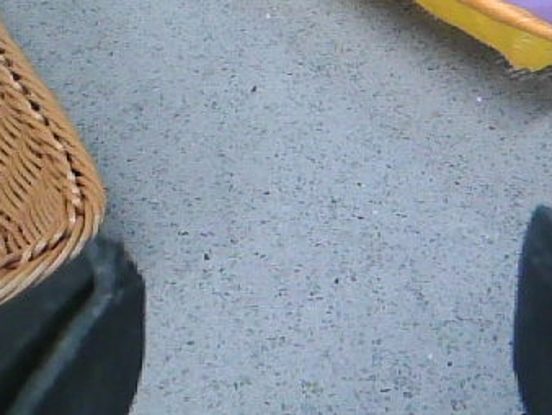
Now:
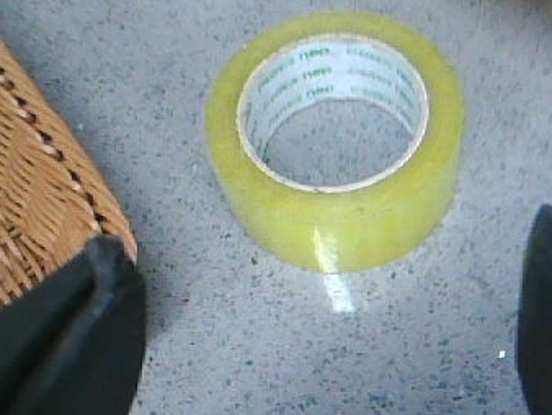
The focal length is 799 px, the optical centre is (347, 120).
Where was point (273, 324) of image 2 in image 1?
[218, 312]
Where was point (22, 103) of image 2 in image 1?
[17, 78]
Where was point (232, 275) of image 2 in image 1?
[185, 266]
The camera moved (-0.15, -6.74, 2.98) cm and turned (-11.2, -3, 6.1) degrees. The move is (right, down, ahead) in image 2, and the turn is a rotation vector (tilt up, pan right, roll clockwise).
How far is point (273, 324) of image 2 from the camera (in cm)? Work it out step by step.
Same point in image 1: (218, 312)
Lens distortion: small
Corrected for the turn = (218, 312) rotated by (11.2, 3, -6.1) degrees = (276, 162)
Disparity in y = 162 - 324 = -162 px
Pixels from centre = 162 - 120 = 42 px
Depth = (focal length * move down - pixels from centre * move ahead) / disparity = (799 * (-6.74) - 42 * 2.98) / (-162) = (-5385.26 - 125.16) / (-162) = -5510.42 / (-162) = 34.0 cm
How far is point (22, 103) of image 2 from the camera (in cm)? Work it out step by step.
Same point in image 1: (17, 78)
Lens distortion: small
Corrected for the turn = (17, 78) rotated by (11.2, 3, -6.1) degrees = (46, -46)
Disparity in y = -46 - 103 = -149 px
Pixels from centre = -46 - 120 = -166 px
Depth = (focal length * move down - pixels from centre * move ahead) / disparity = (799 * (-6.74) - (-166) * 2.98) / (-149) = (-5385.26 - (-494.68)) / (-149) = -4890.58 / (-149) = 32.8 cm
